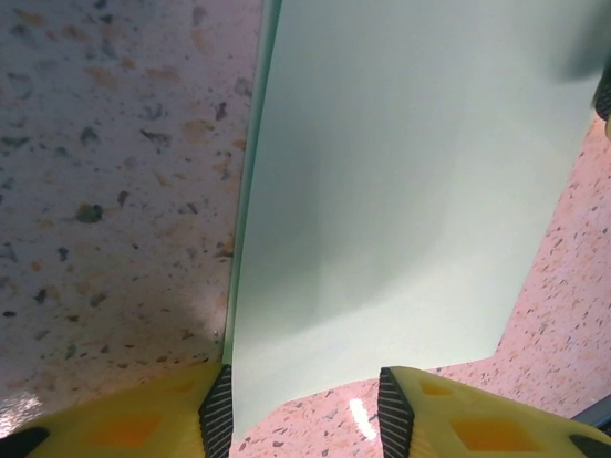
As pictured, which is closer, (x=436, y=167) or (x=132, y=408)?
(x=132, y=408)

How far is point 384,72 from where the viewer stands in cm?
7.7

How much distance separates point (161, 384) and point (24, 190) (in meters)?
0.040

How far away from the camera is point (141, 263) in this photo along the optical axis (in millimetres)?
73

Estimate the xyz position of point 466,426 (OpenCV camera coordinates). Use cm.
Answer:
(2.5, 3.1, 6.7)

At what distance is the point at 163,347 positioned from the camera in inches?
3.31

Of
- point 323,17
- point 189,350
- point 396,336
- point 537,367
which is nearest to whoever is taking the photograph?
point 323,17

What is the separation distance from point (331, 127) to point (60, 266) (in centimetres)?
5.0

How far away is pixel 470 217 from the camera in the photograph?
0.110 metres

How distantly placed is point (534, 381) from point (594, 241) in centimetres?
7.5

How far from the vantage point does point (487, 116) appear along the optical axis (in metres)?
0.094

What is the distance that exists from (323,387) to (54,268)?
0.250 feet

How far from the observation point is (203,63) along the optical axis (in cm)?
6.2

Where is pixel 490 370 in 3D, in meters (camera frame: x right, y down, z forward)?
(0.070, 0.053, 0.163)

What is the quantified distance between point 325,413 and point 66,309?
8.0 cm

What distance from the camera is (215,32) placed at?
0.060 meters

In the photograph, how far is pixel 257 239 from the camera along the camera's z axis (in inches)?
3.22

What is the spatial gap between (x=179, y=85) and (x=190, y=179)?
15mm

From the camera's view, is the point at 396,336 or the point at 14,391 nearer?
the point at 14,391

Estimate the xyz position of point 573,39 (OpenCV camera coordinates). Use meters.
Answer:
(0.060, -0.042, 0.095)

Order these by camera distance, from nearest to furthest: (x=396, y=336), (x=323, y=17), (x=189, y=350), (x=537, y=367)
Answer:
(x=323, y=17) < (x=189, y=350) < (x=396, y=336) < (x=537, y=367)

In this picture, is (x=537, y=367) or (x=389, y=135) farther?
(x=537, y=367)

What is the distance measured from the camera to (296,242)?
87mm
